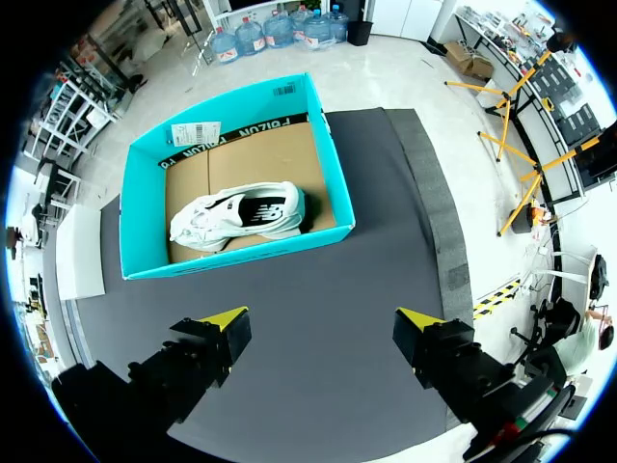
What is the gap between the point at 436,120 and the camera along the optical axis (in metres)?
1.295

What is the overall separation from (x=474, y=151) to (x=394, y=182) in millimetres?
1553

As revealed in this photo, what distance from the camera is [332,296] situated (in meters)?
0.373

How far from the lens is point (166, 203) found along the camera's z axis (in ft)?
1.265

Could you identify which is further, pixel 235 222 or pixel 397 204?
pixel 397 204

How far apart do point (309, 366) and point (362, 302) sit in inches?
6.84

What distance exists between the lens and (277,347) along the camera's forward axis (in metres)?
0.359

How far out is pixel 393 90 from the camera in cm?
133.4

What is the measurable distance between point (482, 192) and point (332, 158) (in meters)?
1.593

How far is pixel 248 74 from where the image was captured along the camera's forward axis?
1369 mm

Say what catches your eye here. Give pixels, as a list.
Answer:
- teal shoebox (241,256)

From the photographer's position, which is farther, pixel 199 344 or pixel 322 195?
pixel 322 195

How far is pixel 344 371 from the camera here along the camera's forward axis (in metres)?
0.354

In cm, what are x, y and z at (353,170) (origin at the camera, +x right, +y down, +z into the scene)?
(6.3, -13.9, 40.2)

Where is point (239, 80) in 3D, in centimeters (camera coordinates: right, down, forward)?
(-78.6, -147.7, 136.3)

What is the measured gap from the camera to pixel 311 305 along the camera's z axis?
0.371 metres

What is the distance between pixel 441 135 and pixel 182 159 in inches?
66.44
